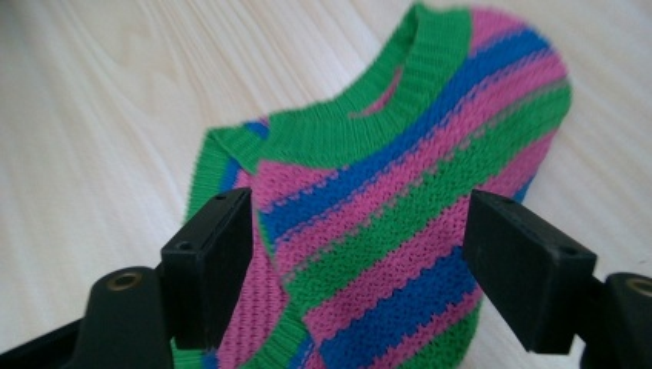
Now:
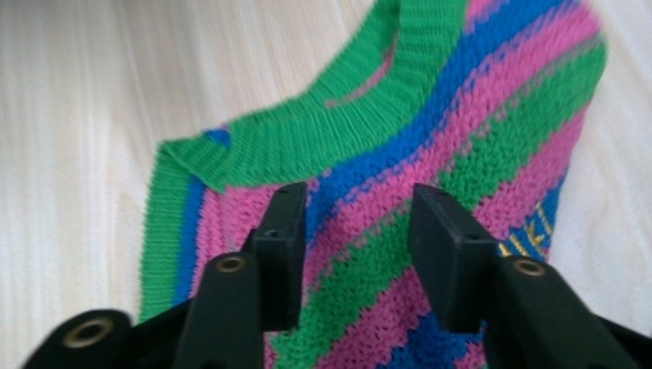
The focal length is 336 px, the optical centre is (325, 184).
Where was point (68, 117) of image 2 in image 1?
out of view
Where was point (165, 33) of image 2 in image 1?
out of view
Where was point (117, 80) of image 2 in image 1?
out of view
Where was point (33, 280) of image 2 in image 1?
out of view
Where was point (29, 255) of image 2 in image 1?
out of view
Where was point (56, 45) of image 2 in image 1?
out of view
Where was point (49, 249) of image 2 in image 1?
out of view
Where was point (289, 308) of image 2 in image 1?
on the gripper
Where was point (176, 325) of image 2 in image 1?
on the gripper
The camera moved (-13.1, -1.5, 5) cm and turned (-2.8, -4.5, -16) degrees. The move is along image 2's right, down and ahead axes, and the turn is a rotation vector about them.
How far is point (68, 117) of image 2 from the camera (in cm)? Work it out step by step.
In image 1: out of view, so can't triangulate
Depth by eye ≈ 16.6 cm
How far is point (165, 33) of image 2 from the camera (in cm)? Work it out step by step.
In image 1: out of view, so can't triangulate
Depth by eye ≈ 17.2 cm
